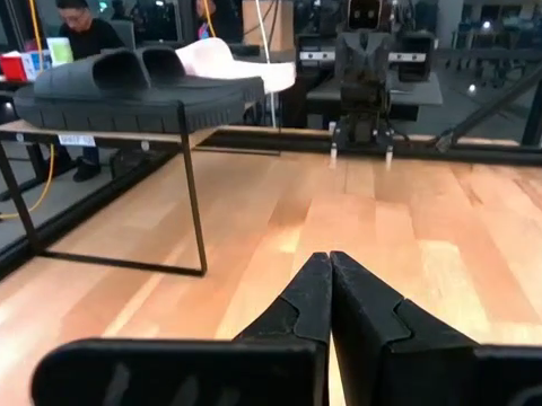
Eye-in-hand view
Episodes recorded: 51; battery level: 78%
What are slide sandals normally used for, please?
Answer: Wearing on the feet.
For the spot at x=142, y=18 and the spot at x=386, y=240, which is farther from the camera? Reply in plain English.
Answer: The spot at x=142, y=18, I'd say.
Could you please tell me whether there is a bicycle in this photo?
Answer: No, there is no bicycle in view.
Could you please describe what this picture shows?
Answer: A black gripper points out over a light wooden tabletop, with dark and pale slide sandals on a small rack to the left, and robotic equipment and a seated person in the background.
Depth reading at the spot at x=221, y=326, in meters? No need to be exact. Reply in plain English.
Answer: The spot at x=221, y=326 sits about 0.32 metres away.
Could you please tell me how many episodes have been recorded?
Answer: 51 episodes have been recorded.
